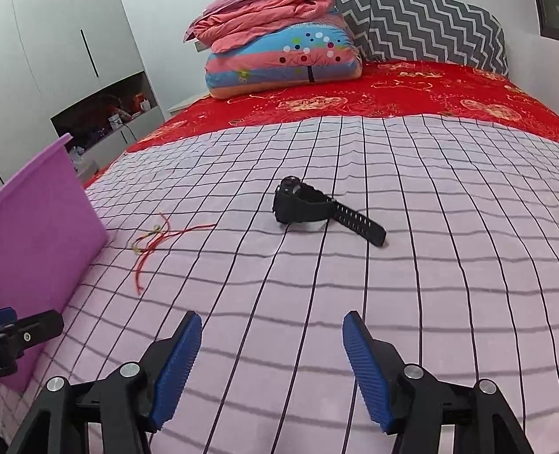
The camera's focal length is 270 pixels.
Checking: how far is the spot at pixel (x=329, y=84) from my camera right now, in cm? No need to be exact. 93 cm, roughly.
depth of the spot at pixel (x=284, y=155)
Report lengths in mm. It's roughly 471 mm from the lens.
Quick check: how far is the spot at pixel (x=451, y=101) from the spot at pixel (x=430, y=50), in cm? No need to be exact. Best guess: 89 cm.
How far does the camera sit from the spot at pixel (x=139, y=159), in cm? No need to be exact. That's 70 cm.
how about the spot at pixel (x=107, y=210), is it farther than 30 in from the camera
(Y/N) N
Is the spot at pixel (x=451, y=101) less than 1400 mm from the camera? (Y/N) Y
